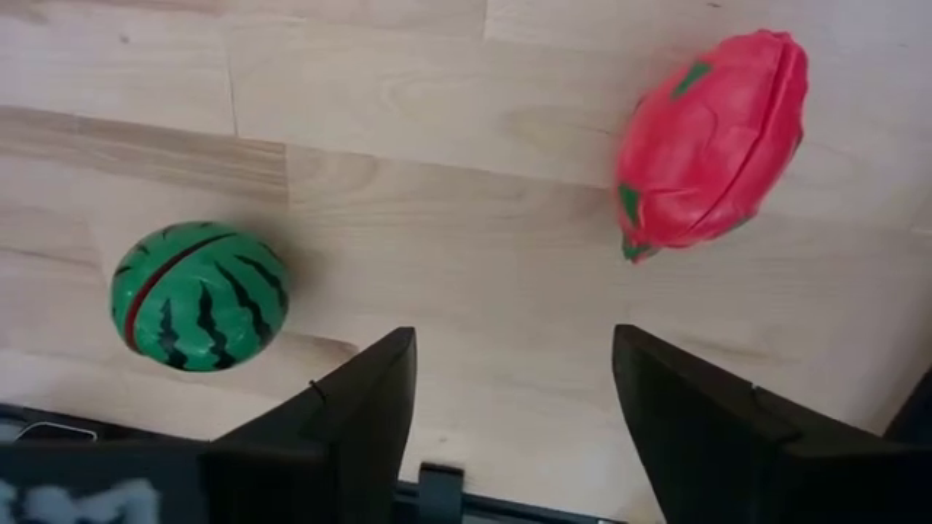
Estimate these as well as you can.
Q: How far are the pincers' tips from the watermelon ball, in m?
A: 0.122
